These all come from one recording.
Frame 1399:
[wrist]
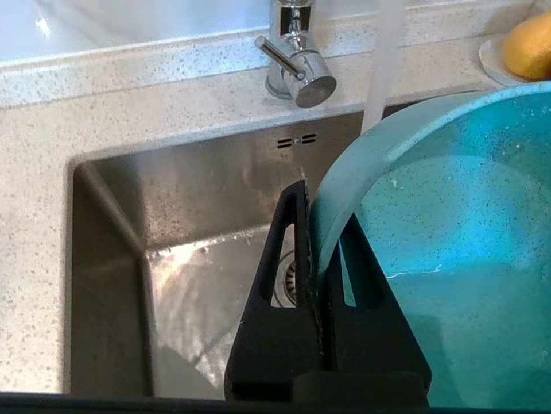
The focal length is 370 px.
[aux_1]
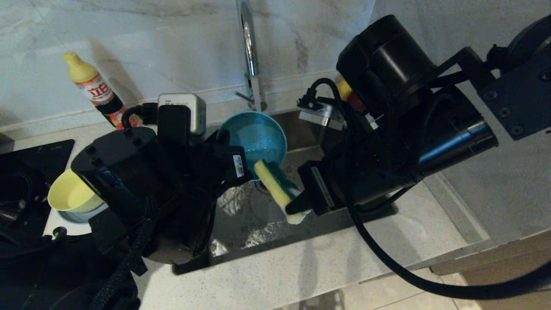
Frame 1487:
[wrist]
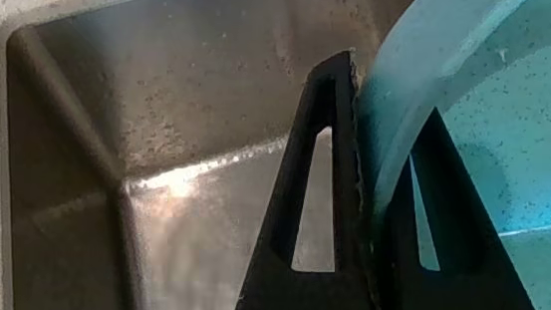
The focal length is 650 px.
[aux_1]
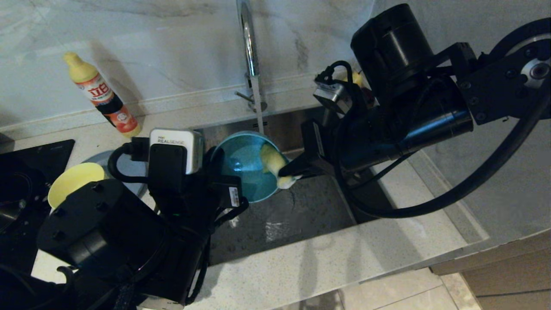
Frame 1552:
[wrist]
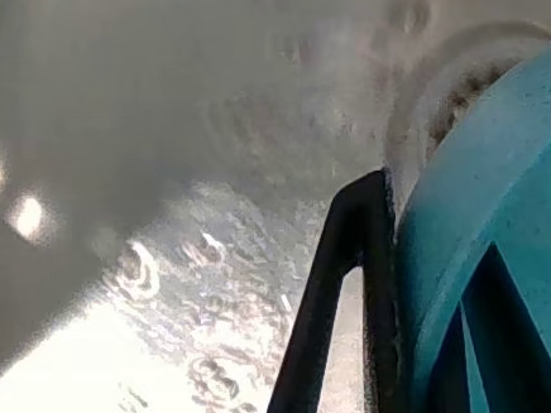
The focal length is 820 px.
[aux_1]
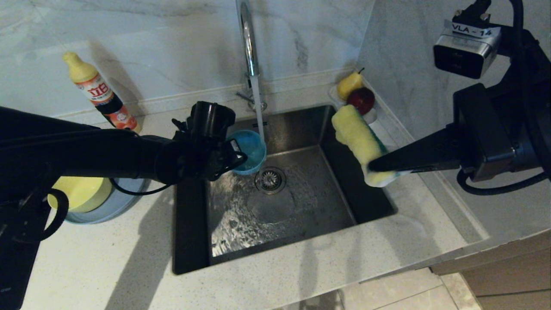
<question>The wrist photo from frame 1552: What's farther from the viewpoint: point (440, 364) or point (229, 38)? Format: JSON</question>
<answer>{"estimate": "point (229, 38)"}</answer>
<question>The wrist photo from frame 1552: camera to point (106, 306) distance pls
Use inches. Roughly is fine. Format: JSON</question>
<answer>{"estimate_in": 14}</answer>
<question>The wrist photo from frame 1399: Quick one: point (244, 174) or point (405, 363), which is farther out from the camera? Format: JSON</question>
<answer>{"estimate": "point (244, 174)"}</answer>
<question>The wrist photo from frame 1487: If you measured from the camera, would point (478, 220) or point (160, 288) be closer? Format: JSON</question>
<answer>{"estimate": "point (478, 220)"}</answer>
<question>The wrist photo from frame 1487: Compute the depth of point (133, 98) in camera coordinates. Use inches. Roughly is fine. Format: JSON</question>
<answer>{"estimate_in": 20}</answer>
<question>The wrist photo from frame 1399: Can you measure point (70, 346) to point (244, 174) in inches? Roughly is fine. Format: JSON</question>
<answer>{"estimate_in": 11}</answer>
